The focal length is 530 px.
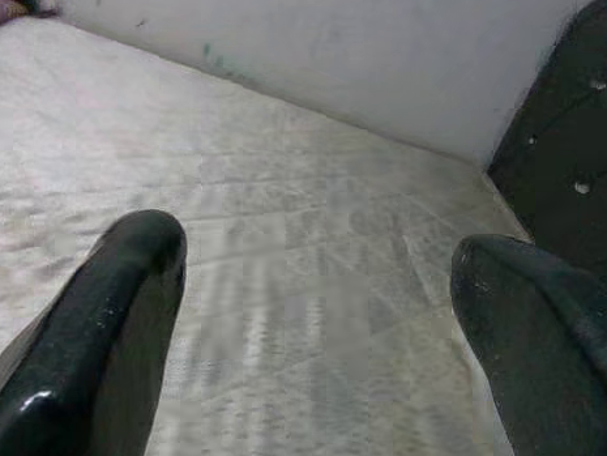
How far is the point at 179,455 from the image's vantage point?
483mm

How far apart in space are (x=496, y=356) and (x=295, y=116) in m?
1.299

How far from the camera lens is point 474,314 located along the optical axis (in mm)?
101

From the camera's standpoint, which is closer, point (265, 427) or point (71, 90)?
point (265, 427)

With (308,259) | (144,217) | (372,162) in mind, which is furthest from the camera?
(372,162)

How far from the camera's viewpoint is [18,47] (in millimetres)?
1119

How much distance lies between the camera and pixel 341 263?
2.798 ft

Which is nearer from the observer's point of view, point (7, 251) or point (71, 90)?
point (7, 251)

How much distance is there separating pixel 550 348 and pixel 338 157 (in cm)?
116.4

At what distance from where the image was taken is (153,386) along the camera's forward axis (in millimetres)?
85

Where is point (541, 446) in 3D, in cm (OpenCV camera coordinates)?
(3.4, 3.1, 7.8)

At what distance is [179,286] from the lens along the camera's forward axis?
0.101 meters

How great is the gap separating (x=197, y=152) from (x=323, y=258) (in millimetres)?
337

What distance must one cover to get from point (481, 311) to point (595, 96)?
121.2 centimetres

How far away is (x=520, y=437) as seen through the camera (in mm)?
84

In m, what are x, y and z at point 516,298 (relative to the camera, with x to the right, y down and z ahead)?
(0.033, 0.011, 0.084)

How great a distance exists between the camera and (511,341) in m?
0.087

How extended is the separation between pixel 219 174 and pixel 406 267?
0.367 meters

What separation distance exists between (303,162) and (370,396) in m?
0.605

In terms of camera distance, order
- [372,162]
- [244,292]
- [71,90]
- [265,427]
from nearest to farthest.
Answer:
[265,427], [244,292], [71,90], [372,162]

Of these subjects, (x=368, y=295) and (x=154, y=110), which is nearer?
(x=368, y=295)

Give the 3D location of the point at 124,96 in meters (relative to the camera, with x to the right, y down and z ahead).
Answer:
(-0.376, -0.277, 1.097)

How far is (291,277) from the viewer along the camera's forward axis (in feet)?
2.531
